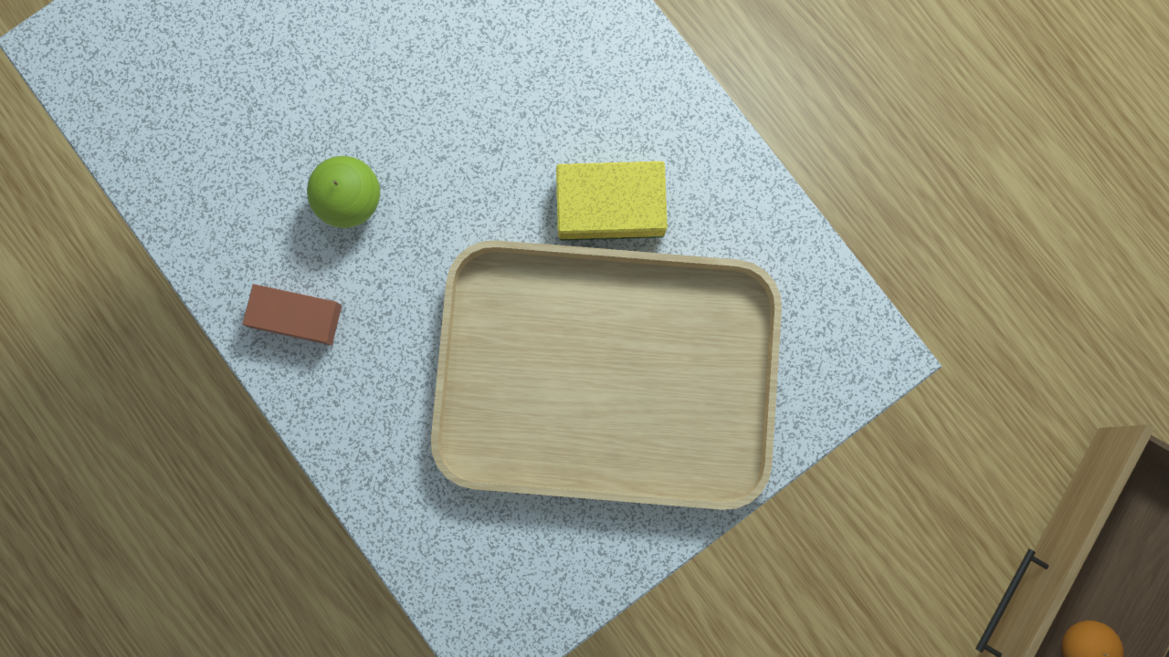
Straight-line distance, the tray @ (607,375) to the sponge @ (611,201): 159 millimetres.
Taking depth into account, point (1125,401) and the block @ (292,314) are 1337 millimetres apart.
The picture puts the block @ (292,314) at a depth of 1032 millimetres.
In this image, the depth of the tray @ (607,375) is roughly 1049 millimetres.
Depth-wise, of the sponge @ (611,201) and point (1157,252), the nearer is the sponge @ (611,201).
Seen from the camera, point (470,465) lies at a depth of 1039 millimetres.
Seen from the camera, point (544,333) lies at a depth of 1053 millimetres.
